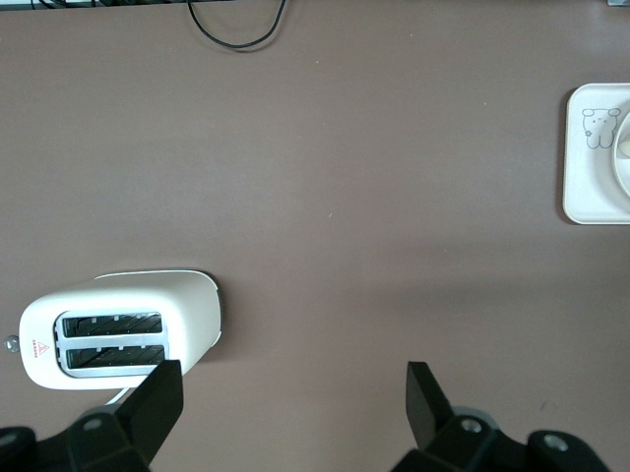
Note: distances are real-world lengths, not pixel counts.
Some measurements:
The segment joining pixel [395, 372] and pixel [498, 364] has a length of 6.8 in.
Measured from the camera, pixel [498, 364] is 24.9 in away.
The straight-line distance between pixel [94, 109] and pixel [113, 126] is 1.6 in.
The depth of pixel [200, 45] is 24.0 in.
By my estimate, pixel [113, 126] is 24.5 in from the camera.
